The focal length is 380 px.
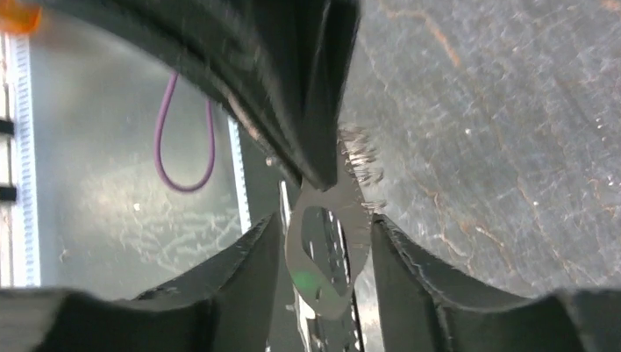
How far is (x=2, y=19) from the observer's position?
1.947ft

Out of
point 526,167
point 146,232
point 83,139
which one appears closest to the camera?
point 526,167

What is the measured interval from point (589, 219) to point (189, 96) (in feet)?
1.667

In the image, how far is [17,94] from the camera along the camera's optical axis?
632 millimetres

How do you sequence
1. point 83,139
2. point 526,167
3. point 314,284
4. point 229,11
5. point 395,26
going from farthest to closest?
point 83,139 > point 395,26 > point 526,167 > point 314,284 > point 229,11

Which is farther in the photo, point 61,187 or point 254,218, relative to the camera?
point 61,187

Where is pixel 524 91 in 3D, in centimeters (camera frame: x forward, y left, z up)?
(40.8, -23.7, 9.4)

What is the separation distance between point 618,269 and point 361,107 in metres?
0.320

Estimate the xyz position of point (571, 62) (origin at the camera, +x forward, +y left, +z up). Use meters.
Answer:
(0.397, -0.284, 0.123)

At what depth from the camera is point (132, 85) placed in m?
0.567

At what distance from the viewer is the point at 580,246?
375 mm

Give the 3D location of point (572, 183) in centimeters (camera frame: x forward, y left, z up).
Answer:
(38.4, -27.6, -0.8)

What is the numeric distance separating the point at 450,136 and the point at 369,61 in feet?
0.445

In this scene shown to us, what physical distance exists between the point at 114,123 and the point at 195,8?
53.8cm

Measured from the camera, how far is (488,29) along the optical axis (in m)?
0.427

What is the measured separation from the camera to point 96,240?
0.553m

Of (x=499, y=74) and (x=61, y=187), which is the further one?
(x=61, y=187)

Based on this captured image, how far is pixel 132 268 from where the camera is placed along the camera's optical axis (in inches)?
20.86

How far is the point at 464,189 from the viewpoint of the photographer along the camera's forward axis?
41.5cm

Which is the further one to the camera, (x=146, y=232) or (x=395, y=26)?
(x=146, y=232)

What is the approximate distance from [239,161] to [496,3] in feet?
1.192

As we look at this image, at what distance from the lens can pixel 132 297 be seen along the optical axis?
52.1cm

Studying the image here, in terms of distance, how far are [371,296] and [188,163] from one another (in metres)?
0.296
